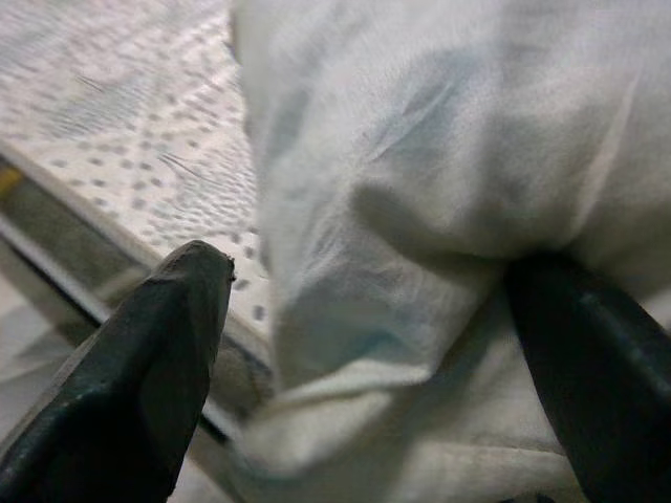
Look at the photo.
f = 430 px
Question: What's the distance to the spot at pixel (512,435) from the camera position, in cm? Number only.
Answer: 9.1

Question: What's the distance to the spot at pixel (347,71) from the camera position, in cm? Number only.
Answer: 10.1

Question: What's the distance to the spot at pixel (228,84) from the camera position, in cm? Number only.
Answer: 33.9

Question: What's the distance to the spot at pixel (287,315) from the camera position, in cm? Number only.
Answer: 9.8

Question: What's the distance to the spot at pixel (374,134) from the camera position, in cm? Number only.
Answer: 8.1

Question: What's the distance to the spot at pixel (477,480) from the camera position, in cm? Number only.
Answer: 9.3

